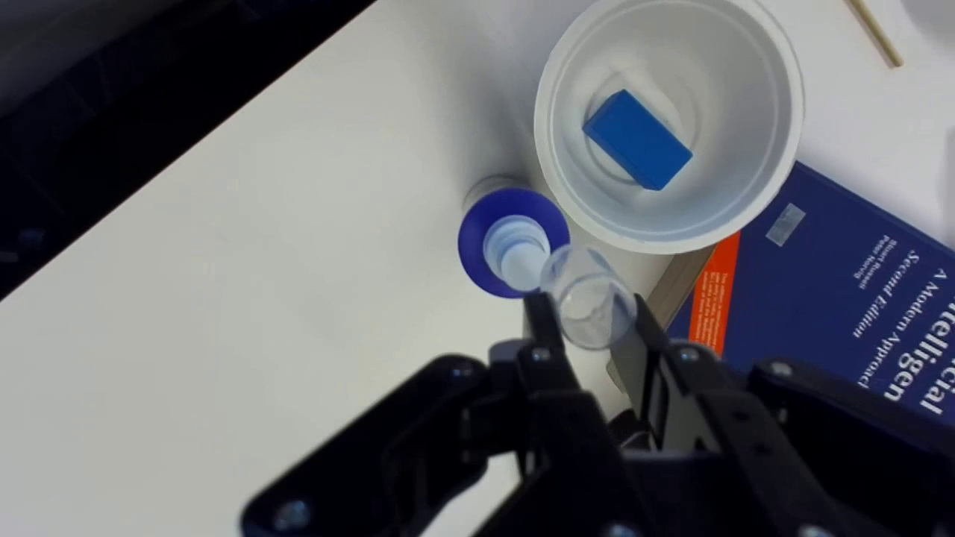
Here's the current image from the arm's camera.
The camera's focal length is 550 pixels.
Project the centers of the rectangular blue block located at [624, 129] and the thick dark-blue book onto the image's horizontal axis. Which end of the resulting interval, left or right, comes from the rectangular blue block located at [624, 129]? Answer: Left
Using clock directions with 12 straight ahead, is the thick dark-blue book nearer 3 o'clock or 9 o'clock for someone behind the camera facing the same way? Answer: 3 o'clock
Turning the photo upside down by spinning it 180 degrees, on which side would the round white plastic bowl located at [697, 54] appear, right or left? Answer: Left
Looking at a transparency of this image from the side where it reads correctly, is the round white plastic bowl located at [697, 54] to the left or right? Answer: Right
